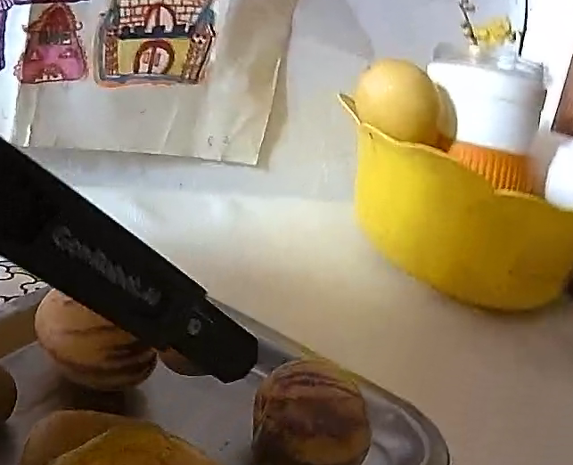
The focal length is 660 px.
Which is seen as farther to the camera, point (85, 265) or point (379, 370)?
point (379, 370)

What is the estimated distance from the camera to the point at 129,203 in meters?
0.465

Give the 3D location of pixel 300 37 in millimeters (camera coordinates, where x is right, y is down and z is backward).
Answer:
(15, -151, -502)

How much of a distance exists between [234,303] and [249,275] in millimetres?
38

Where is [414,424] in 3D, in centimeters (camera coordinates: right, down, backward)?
(5.9, 8.2, -28.5)

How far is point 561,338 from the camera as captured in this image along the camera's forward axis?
1.436ft

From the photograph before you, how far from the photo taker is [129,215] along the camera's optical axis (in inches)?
17.68

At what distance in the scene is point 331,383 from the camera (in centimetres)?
24.0

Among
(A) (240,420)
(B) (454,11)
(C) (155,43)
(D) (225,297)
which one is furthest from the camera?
(B) (454,11)

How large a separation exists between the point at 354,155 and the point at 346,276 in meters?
0.153

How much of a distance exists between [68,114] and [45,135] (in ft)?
0.071

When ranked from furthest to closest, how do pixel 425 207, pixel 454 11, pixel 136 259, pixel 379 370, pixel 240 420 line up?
pixel 454 11 → pixel 425 207 → pixel 379 370 → pixel 240 420 → pixel 136 259

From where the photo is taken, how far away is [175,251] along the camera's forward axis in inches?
16.22

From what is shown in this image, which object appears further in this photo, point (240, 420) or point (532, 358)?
point (532, 358)

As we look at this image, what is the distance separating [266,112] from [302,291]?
0.561ft

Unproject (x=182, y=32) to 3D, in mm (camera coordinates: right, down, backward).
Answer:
(-68, -144, -458)

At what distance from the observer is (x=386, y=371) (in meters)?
0.345

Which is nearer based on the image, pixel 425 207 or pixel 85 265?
pixel 85 265

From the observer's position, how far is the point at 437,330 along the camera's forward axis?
15.72 inches

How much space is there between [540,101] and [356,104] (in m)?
0.124

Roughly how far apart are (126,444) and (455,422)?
0.764 ft

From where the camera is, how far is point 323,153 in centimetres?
54.8

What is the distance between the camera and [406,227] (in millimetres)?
427
